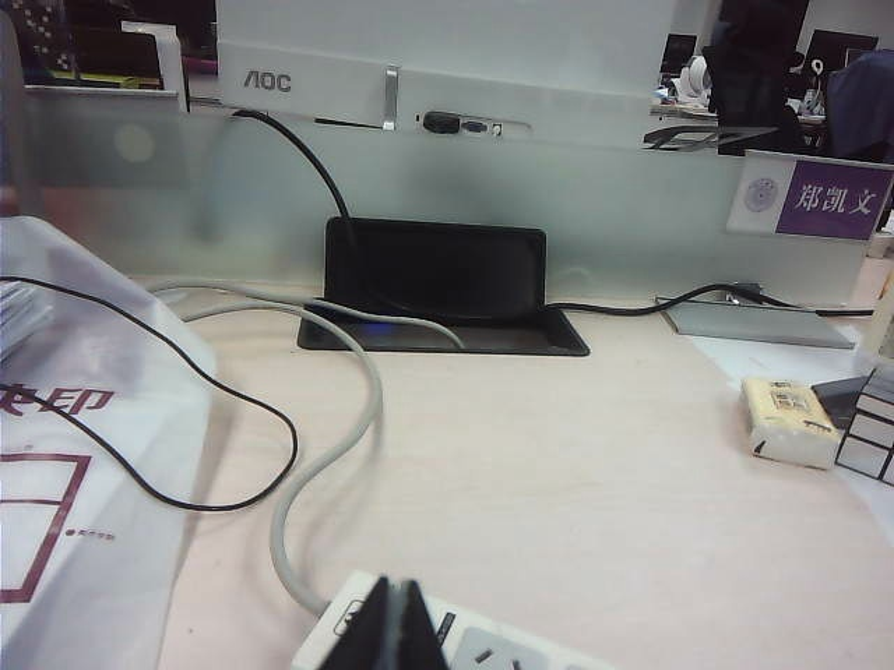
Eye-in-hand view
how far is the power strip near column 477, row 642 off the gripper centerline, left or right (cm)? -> Something like 1.5 centimeters to the right.
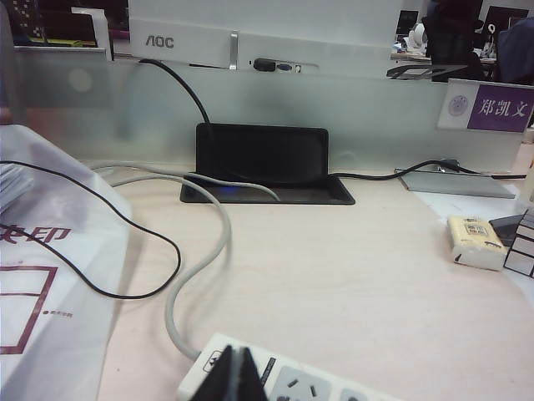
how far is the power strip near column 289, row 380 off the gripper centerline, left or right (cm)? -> Something like 1.9 centimeters to the right.
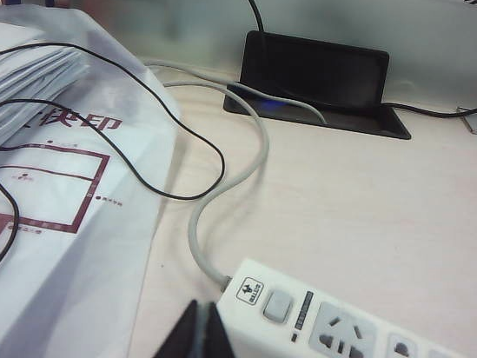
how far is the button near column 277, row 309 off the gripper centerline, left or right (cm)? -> Something like 3.0 centimeters to the right.
